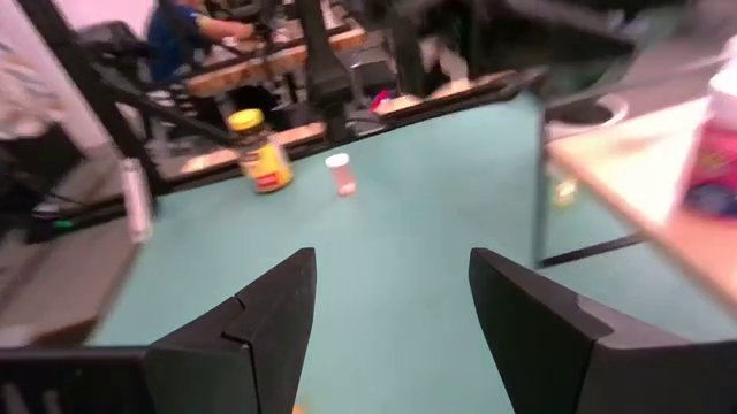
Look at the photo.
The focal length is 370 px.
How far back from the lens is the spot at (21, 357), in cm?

Estimated at 3.4 cm.

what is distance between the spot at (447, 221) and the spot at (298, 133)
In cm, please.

About 44.0 cm apart.

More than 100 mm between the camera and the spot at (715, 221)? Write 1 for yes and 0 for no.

1

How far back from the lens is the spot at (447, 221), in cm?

Maybe 48.9 cm.

